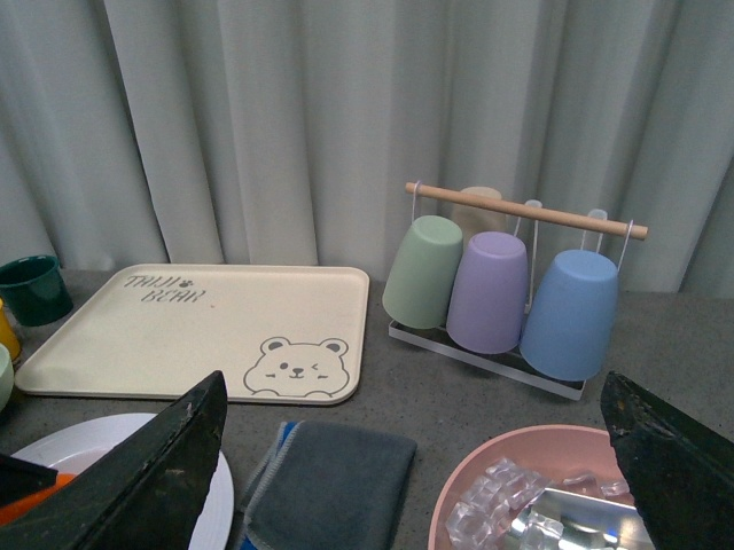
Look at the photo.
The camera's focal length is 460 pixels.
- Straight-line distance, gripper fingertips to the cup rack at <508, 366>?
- I estimate 42.9 cm.
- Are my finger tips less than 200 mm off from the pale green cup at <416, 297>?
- No
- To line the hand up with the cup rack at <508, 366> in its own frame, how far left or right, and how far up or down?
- Aligning the claw with the cup rack at <508, 366> in gripper coordinates takes 14.5 cm right and 26.0 cm down.
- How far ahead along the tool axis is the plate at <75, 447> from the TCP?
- The plate at <75, 447> is 19.7 cm ahead.
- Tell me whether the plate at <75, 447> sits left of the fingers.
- Yes
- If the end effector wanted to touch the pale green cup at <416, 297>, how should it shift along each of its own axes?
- It's 4.3 cm right, 18.9 cm down and 33.6 cm forward in the gripper's frame.
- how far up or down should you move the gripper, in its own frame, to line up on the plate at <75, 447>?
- The up/down offset of the plate at <75, 447> from the tool axis, in the tool frame, is 26.0 cm down.
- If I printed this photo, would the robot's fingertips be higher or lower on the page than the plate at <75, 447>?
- The robot's fingertips are higher in the photo.
